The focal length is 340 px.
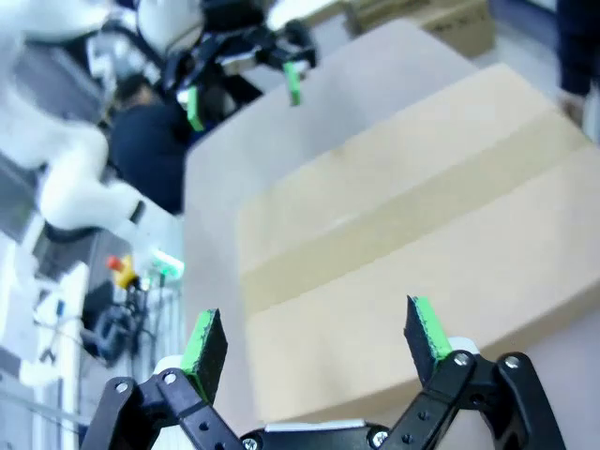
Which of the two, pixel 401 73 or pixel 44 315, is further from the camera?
pixel 44 315

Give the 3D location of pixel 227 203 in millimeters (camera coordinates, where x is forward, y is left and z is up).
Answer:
(595, 130, 53)

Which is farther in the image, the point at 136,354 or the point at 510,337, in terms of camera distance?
the point at 136,354

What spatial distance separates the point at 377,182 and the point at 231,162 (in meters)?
0.43

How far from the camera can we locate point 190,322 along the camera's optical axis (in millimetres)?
495

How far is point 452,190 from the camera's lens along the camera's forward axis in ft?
0.83

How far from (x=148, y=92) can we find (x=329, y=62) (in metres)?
1.70

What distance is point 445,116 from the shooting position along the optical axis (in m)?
0.29

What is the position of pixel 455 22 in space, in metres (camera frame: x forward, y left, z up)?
(1.508, -0.861, 1.183)

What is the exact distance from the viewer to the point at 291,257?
0.31m

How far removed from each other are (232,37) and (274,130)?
0.34m

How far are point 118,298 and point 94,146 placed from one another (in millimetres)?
450

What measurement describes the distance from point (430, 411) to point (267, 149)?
58.5cm

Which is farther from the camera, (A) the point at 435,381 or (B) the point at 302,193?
(B) the point at 302,193

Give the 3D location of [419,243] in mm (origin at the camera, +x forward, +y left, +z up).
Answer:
(248, -90, -7)

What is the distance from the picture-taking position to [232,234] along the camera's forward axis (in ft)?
1.78

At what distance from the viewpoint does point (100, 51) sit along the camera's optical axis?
171.5 cm

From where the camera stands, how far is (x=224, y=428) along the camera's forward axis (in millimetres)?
75

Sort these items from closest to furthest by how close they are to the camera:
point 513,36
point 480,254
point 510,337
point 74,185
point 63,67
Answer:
point 510,337 < point 480,254 < point 74,185 < point 513,36 < point 63,67

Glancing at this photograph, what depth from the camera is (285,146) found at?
0.59 meters

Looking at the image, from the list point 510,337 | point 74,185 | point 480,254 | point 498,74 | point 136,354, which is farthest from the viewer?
point 136,354

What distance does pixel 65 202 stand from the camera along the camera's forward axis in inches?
20.09

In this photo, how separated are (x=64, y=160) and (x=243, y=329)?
1.642 feet
